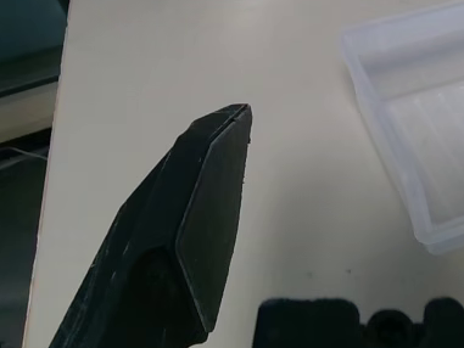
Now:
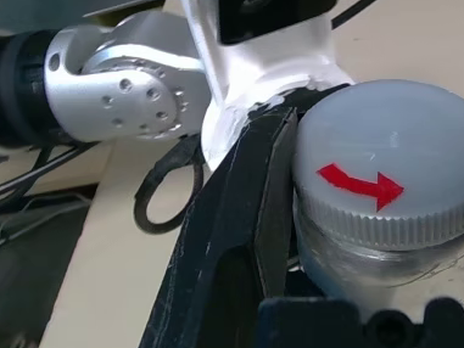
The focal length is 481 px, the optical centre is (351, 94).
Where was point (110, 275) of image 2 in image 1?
[108, 50]
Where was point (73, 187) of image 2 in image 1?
[6, 142]
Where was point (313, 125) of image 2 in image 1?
out of view
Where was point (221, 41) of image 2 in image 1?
out of view
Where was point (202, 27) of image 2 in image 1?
out of view
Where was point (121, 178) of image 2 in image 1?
out of view
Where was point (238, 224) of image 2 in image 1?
on the gripper
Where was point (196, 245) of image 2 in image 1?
on the gripper
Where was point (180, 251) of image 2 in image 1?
on the gripper
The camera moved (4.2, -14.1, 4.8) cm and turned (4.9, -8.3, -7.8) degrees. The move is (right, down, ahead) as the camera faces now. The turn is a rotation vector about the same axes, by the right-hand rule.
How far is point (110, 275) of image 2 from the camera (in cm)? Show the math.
Match in image 1: (108, 50)
Lens distortion: small
Corrected for the turn = (108, 50) rotated by (-4.9, 8.3, 7.8) degrees = (196, 67)
Parallax in y = 67 − 275 = -208 px
Pixels from centre = 67 − 94 = -27 px
Depth = (focal length × move down − pixels from centre × move ahead) ÷ parallax = (481 × (-14.1) − (-27) × 4.8) ÷ (-208) = (-6782.1 − (-129.6)) ÷ (-208) = -6652.5 ÷ (-208) = 32.0 cm
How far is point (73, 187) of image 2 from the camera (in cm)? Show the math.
Match in image 1: (6, 142)
Lens distortion: small
Corrected for the turn = (6, 142) rotated by (-4.9, 8.3, 7.8) degrees = (94, 139)
Parallax in y = 139 − 187 = -48 px
Pixels from centre = 139 − 94 = 45 px
Depth = (focal length × move down − pixels from centre × move ahead) ÷ parallax = (481 × (-14.1) − 45 × 4.8) ÷ (-48) = (-6782.1 − 216) ÷ (-48) = -6998.1 ÷ (-48) = 145.8 cm
